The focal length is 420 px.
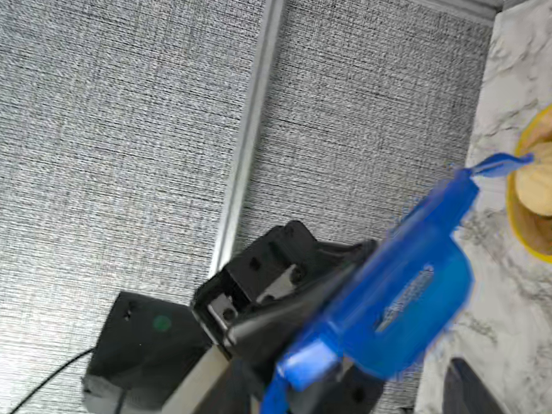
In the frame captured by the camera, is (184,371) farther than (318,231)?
No

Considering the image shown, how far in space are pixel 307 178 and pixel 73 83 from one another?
0.408m

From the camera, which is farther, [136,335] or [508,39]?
[508,39]

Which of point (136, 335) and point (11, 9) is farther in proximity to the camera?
point (11, 9)

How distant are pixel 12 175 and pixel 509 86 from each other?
0.803 meters

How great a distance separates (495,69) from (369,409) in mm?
658

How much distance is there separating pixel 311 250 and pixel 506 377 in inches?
17.69

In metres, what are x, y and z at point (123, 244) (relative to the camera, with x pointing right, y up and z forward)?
(-0.245, -0.051, 0.779)

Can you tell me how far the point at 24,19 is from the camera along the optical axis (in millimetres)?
706

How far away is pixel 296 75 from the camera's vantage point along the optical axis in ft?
2.439

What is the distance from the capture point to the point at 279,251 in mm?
238

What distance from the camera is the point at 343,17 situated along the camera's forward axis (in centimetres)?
72.9

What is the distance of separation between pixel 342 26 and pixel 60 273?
0.616 meters

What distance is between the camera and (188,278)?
0.794 m

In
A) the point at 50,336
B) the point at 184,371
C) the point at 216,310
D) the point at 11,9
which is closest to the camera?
the point at 216,310

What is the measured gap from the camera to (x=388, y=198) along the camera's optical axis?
0.789 m

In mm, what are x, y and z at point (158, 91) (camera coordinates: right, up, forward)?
(-191, 185, 735)

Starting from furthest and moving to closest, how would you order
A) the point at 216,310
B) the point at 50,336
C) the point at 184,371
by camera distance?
the point at 50,336 > the point at 184,371 > the point at 216,310

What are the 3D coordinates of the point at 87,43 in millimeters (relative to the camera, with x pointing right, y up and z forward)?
(-297, 252, 717)

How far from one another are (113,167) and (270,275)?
23.26 inches

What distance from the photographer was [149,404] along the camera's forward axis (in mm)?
265

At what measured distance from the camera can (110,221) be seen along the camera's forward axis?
0.771 metres

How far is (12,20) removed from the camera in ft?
2.314
